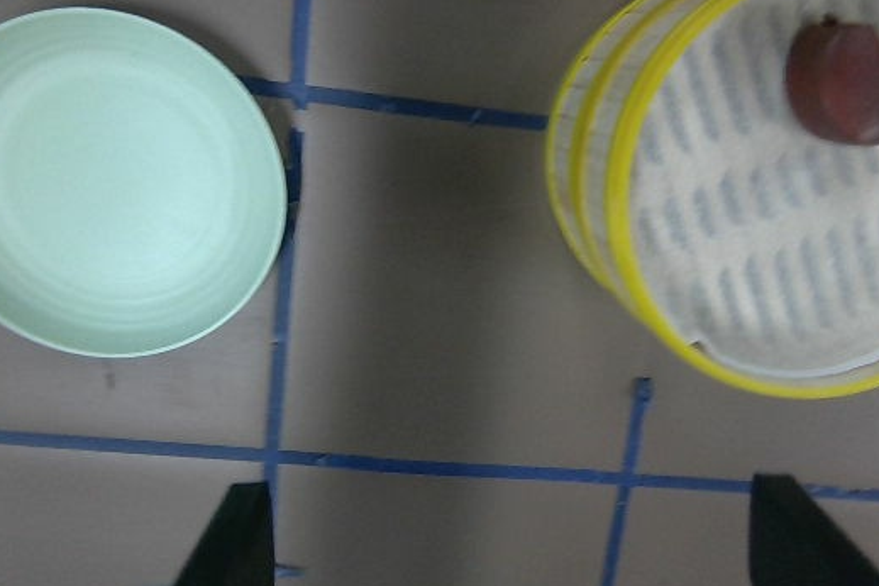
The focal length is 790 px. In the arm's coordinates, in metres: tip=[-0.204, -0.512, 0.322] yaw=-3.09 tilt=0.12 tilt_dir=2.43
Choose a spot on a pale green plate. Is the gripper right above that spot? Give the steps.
Pale green plate: at (99, 183)
Going straight down, the gripper lands at: (420, 209)
Error right in the image ~ -0.188 m
Error up in the image ~ 0.025 m
Image right, in the arm's axes = (cos(yaw), sin(yaw)) = (cos(-3.09), sin(-3.09)) = (-0.999, -0.052)
Image up, in the arm's axes = (-sin(yaw), cos(yaw)) = (0.052, -0.999)
Move = error right * image right + error up * image up = -0.188 * (-0.999, -0.052) + 0.025 * (0.052, -0.999) = (0.189, -0.015) m
Goal = tip + move = (-0.204, -0.512) + (0.189, -0.015) = (-0.015, -0.527) m
Distance to move = sqrt(0.189**2 + (-0.015)**2) = 0.190 m
Lined up (within 0.02 m)? 0.190 >= 0.02, so no
